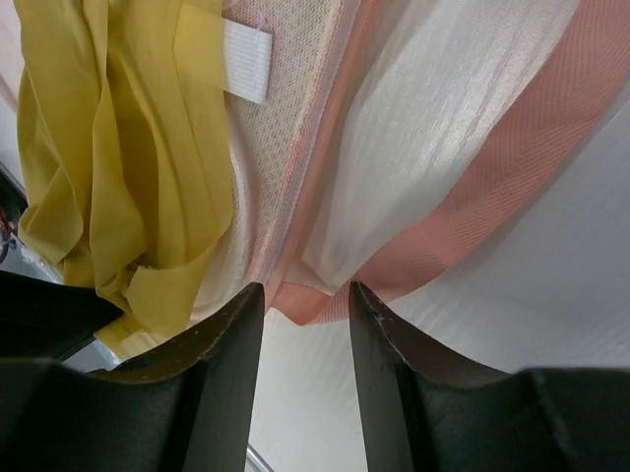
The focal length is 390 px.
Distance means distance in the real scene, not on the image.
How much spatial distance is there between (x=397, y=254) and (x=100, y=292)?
0.473 ft

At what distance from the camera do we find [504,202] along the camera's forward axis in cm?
11.2

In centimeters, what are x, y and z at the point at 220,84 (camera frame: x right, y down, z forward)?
(-3.3, -5.4, 13.3)

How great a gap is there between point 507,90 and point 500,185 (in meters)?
0.026

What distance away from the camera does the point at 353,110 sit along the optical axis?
13.2 centimetres

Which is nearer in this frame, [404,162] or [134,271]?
[404,162]

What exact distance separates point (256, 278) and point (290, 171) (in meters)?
0.049

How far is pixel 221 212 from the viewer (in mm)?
156

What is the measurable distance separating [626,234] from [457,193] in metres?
0.044

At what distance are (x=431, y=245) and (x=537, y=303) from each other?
0.037m

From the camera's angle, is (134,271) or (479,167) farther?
(134,271)

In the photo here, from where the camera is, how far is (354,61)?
0.118 m

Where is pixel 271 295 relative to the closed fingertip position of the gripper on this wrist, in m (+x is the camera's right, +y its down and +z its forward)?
(-0.016, 0.005, 0.023)

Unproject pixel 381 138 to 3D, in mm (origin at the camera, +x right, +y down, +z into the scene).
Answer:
(22, -34, 130)

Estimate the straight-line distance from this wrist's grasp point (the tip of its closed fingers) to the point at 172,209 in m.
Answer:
0.066

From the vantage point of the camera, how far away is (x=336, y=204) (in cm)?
15.2

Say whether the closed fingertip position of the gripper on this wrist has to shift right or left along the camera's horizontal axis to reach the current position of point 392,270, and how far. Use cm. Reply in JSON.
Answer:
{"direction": "right", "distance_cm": 3.2}

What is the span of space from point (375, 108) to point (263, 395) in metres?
0.200

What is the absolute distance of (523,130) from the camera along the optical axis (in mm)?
103

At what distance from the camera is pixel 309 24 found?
112mm

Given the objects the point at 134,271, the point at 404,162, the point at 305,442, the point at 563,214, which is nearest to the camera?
the point at 563,214

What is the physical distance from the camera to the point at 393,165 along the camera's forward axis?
132 millimetres

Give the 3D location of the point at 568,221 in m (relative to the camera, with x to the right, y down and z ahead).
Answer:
(0.070, -0.005, 0.106)

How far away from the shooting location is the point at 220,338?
0.090 m

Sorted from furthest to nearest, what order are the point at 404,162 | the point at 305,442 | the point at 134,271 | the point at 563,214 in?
the point at 305,442 → the point at 134,271 → the point at 404,162 → the point at 563,214

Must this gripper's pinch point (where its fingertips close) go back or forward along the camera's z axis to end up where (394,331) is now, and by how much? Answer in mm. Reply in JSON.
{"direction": "back", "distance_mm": 53}

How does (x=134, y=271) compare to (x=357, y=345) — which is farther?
(x=134, y=271)
